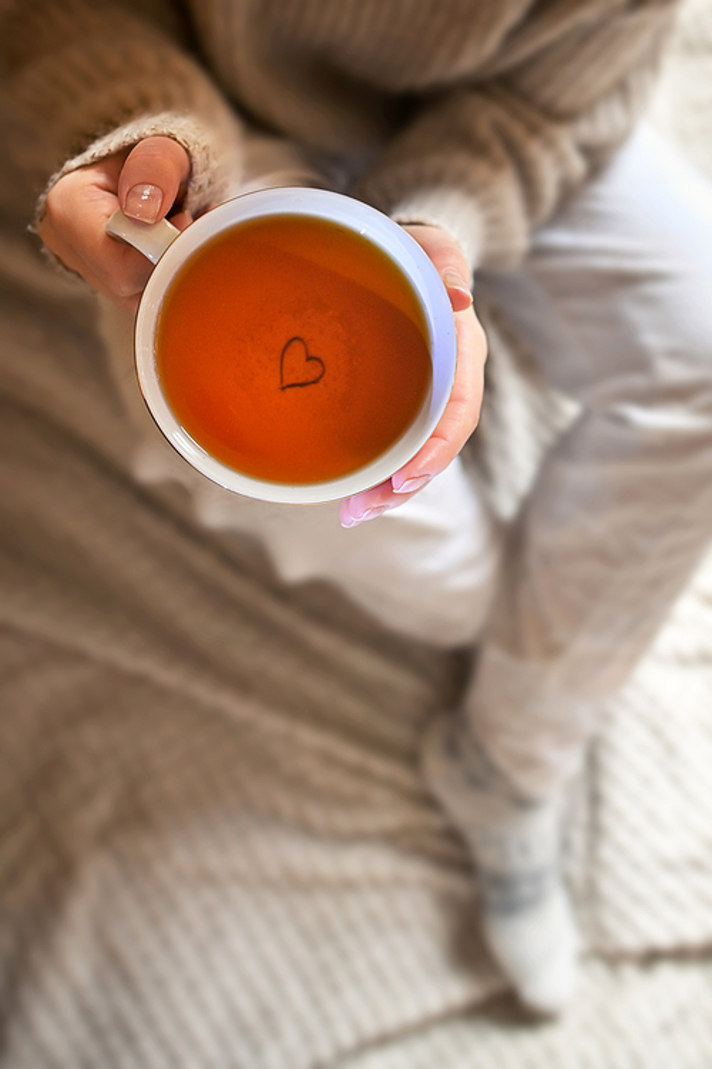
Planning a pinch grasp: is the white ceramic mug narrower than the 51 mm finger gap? no
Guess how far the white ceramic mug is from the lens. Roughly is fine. 349 mm
